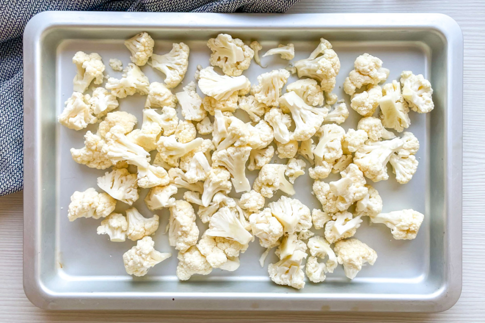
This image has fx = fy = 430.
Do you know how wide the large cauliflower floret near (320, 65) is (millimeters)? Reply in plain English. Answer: Roughly 40 mm.
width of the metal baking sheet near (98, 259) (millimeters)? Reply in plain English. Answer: The metal baking sheet near (98, 259): about 268 mm.
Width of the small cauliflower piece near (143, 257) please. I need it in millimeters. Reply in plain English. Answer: I'd put it at 27 mm.
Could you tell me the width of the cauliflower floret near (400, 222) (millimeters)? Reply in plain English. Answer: 27 mm
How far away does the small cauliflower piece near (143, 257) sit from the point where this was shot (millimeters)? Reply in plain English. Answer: Maybe 385 mm.
